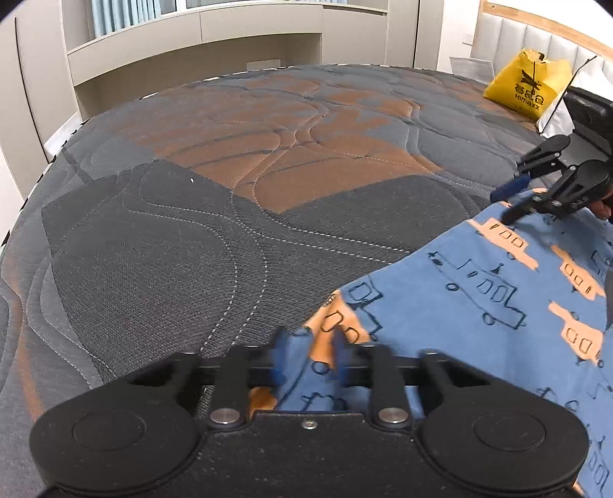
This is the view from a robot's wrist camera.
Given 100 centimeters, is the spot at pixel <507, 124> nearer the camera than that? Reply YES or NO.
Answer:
YES
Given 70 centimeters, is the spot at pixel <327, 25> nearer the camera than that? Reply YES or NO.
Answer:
NO
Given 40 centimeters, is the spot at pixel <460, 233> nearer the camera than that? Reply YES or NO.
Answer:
YES
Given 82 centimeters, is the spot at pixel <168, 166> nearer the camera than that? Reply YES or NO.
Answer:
YES
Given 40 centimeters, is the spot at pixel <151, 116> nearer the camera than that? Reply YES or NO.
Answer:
NO
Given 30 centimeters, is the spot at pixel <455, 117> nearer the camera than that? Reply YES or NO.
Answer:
NO
